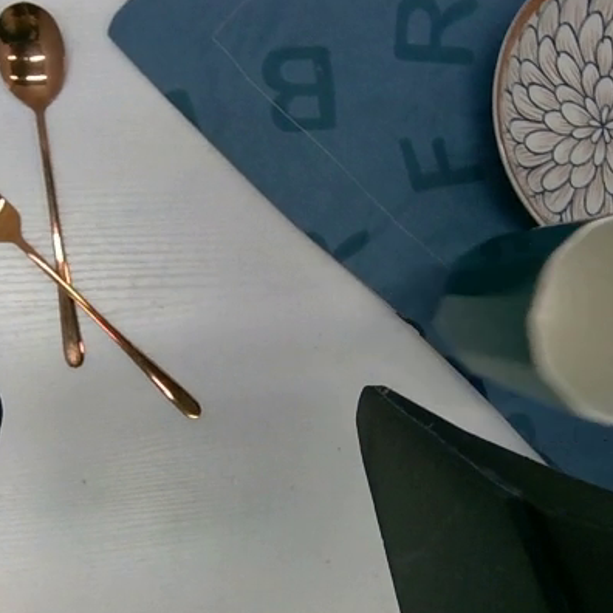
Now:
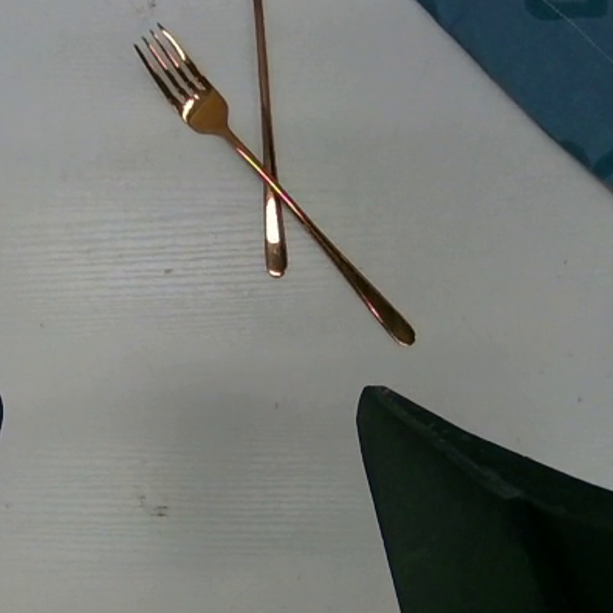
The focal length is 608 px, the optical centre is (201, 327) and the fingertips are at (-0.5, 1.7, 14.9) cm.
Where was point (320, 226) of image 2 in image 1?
[112, 321]
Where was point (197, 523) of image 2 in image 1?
[21, 596]
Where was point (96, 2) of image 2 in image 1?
out of view
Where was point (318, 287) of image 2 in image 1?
[114, 374]
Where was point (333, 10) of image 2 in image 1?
[110, 126]
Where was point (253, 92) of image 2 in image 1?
[41, 201]
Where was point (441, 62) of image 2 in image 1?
[206, 168]
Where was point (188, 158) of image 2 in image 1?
out of view
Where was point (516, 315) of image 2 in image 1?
[283, 382]
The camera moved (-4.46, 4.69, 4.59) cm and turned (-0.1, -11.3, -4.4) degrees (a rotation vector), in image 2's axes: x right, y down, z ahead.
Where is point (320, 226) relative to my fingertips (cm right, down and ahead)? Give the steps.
In image 1: (112, 321)
Lens distortion: small
Without the rotation = (112, 321) rotated by (0.1, 11.3, 4.4) degrees = (233, 318)
Parallax in y = 318 − 226 = 92 px
Pixels from centre = 318 − 327 = -9 px
Depth = (focal length × move down − pixels from centre × move ahead) ÷ parallax = (608 × 4.69 − (-9) × 4.59) ÷ 92 = (2851.52 − (-41.31)) ÷ 92 = 2892.83 ÷ 92 = 31.4 cm
Right of the camera = (x − centre x) × depth ÷ focal length = (320 − 201) × 31.4 ÷ 608 = 6.1 cm
Down from the camera = (y − centre y) × depth ÷ focal length = (226 − 327) × 31.4 ÷ 608 = -5.2 cm
From the fingertips = (right, down, depth) − fingertips = (6.1, -5.2, 31.4) − (-0.5, 1.7, 14.9) = (6.6, -6.9, 16.5) cm
If I closed now, would that point be between the fingertips? no
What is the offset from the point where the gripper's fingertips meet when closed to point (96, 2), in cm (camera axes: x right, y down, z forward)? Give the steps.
In image 1: out of view, so can't triangulate
Depth ≈ 32.5 cm
Right of the camera ≈ -5.6 cm
Down from the camera ≈ -17.6 cm
From the fingertips = (right, down, depth) − fingertips = (-5.6, -17.6, 32.5) − (-0.5, 1.7, 14.9) = (-5.1, -19.3, 17.6) cm
If I closed now, would that point be between the fingertips? no
